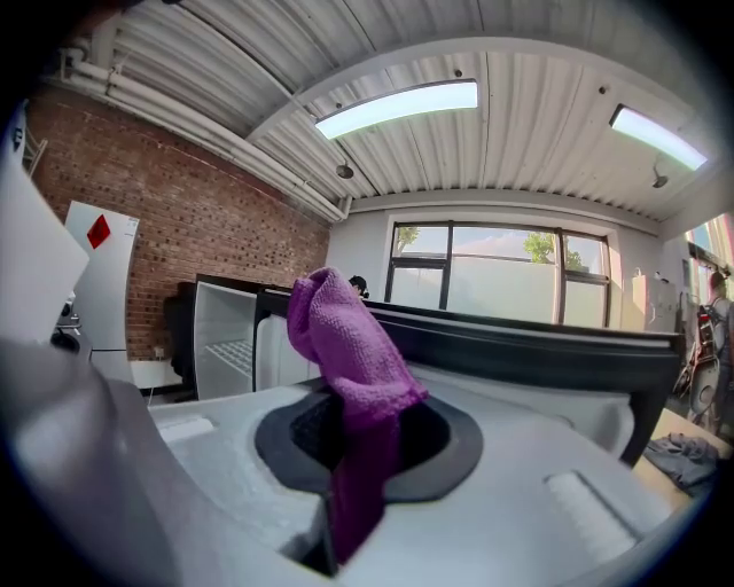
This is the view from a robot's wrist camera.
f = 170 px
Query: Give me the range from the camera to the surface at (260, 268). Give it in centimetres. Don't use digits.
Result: one hundred ninety-three centimetres
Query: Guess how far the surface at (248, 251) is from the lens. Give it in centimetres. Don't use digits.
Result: one hundred seventy-five centimetres
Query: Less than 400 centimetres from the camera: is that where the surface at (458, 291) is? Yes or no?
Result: yes
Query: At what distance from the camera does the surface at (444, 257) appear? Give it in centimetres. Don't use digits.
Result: two hundred thirty-eight centimetres
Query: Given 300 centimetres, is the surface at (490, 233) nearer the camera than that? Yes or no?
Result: yes
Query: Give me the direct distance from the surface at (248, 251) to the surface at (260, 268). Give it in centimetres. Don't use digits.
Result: twenty-seven centimetres
